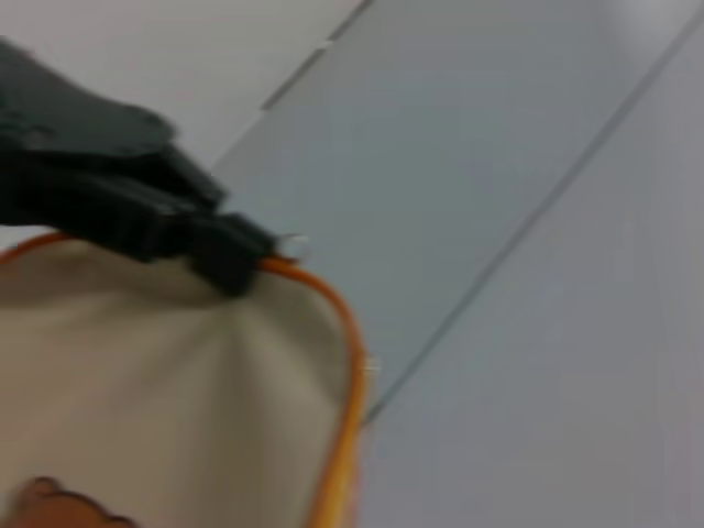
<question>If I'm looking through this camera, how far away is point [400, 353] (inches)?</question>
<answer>23.0</answer>
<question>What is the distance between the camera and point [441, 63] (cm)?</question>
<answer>71.0</answer>
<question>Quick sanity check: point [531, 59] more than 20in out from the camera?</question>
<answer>yes</answer>
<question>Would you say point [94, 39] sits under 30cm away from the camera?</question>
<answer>no</answer>
